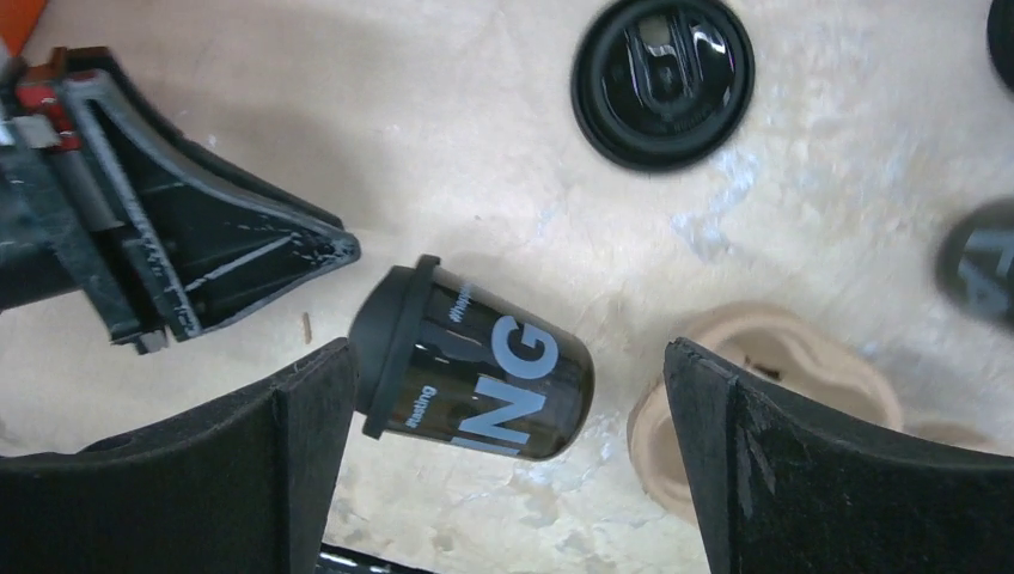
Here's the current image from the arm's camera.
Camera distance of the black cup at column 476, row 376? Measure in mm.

211 mm

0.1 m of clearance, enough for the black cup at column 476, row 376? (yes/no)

yes

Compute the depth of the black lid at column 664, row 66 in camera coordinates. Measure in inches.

9.6 in

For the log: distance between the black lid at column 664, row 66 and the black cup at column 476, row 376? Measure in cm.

16.8 cm

